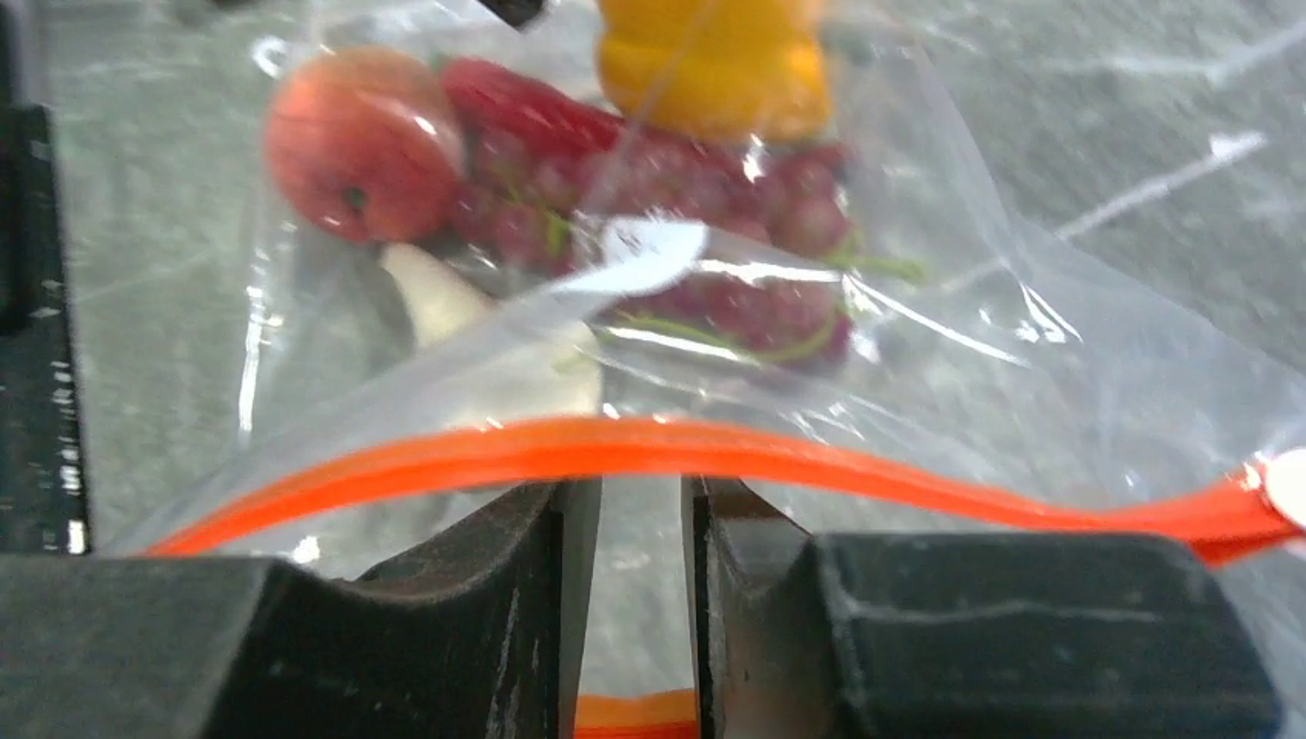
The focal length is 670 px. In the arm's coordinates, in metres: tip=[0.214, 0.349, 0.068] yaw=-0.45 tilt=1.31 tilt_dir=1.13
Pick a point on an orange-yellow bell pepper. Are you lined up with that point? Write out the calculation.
Orange-yellow bell pepper: pixel (709, 62)
Where the gripper would land if it went straight down: (659, 513)
Offset right in the picture ≈ 0.019 m
Offset up in the picture ≈ 0.127 m
Picture right, in the arm's axes = (cos(yaw), sin(yaw)) = (cos(-0.45), sin(-0.45)) = (0.900, -0.435)
Picture up, in the arm's axes = (-sin(yaw), cos(yaw)) = (0.435, 0.900)
Move = offset right * picture right + offset up * picture up = 0.019 * (0.900, -0.435) + 0.127 * (0.435, 0.900) = (0.072, 0.106) m
Goal = tip + move = (0.214, 0.349) + (0.072, 0.106) = (0.286, 0.455) m
Length of the move = sqrt(0.072^2 + 0.106^2) = 0.128 m
Lined up (within 0.02 m)? 0.128 >= 0.02, so no
